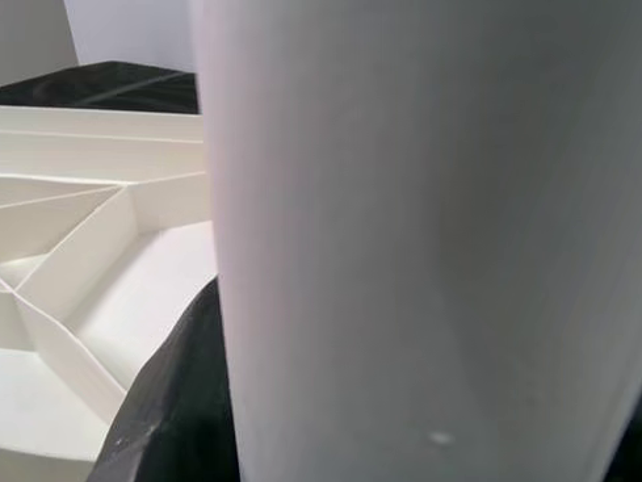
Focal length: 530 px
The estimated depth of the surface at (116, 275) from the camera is 25.7 cm.
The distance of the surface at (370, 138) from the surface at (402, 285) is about 1.4 cm.
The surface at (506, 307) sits 5.0 cm from the camera.
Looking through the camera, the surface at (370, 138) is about 4.5 cm away.
